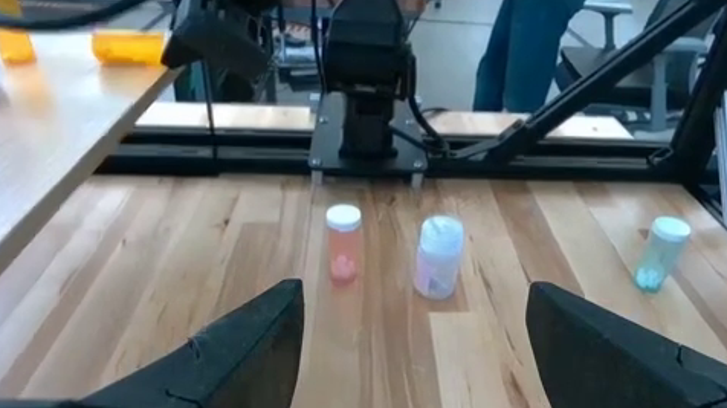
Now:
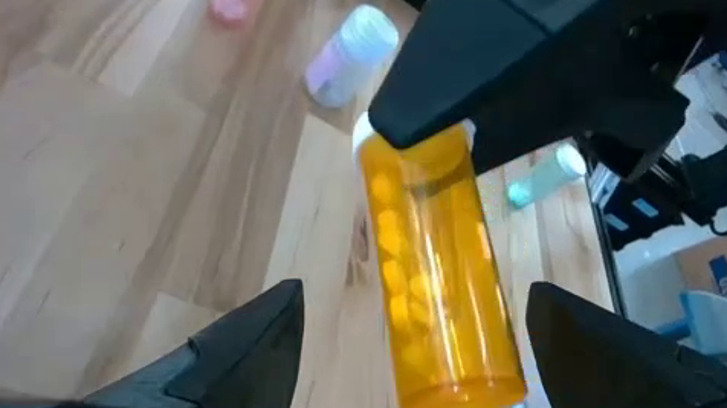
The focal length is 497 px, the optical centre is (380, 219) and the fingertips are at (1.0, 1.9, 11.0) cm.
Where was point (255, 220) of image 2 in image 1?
out of view
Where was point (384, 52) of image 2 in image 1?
[458, 241]
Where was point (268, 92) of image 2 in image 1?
[393, 312]
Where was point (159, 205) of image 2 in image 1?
out of view
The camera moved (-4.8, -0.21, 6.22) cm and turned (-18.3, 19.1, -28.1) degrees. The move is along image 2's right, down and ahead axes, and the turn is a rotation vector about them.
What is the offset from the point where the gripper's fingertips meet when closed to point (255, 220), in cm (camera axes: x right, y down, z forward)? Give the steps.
In image 1: out of view, so can't triangulate
Depth by eye ≈ 24.9 cm
Right of the camera = (x − centre x) × depth ÷ focal length = (255 − 380) × 24.9 ÷ 497 = -6.3 cm
Down from the camera = (y − centre y) × depth ÷ focal length = (220 − 219) × 24.9 ÷ 497 = 0.1 cm
Offset = (right, down, depth) − fingertips = (-6.3, 0.1, 24.9) − (1.0, 1.9, 11.0) = (-7.3, -1.8, 13.9) cm
Would closing now pinch that exact spot? no
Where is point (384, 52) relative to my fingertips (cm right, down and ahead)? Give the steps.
In image 1: (458, 241)
Lens distortion: small
With the camera's turn undone = (458, 241) rotated by (18.3, -19.1, 28.1) degrees = (316, 78)
Disparity in x = 316 − 384 = -68 px
Pixels from centre = 316 − 380 = -64 px
Depth = (focal length × move right − pixels from centre × move ahead) ÷ disparity = (497 × (-4.8) − (-64) × 6.22) ÷ (-68) = (-2385.6 − (-398.08)) ÷ (-68) = -1987.52 ÷ (-68) = 29.2 cm
Right of the camera = (x − centre x) × depth ÷ focal length = (384 − 380) × 29.2 ÷ 497 = 0.2 cm
Down from the camera = (y − centre y) × depth ÷ focal length = (52 − 219) × 29.2 ÷ 497 = -9.8 cm
Offset = (right, down, depth) − fingertips = (0.2, -9.8, 29.2) − (1.0, 1.9, 11.0) = (-0.8, -11.7, 18.2) cm
Would closing now pinch that exact spot? no
